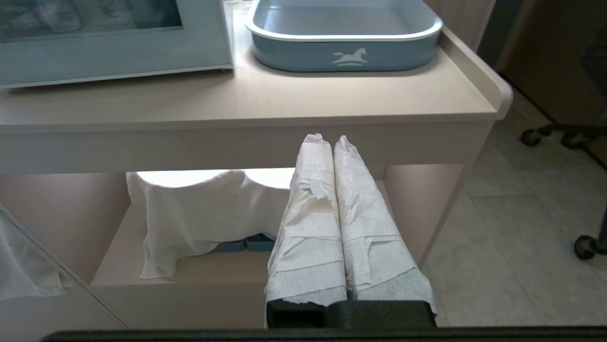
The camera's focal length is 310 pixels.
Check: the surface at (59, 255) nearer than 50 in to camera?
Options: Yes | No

Yes

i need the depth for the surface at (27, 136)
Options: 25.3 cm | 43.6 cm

43.6 cm

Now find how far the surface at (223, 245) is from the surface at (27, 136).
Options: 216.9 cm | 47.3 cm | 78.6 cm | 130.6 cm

47.3 cm

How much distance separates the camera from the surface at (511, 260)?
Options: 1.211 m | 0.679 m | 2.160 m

1.211 m

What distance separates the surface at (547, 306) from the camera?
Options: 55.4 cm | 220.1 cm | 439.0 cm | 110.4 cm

110.4 cm

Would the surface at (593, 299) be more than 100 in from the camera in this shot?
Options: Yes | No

No

